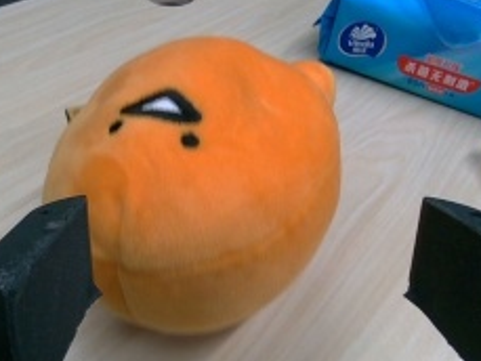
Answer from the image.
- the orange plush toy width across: 10.8 cm.
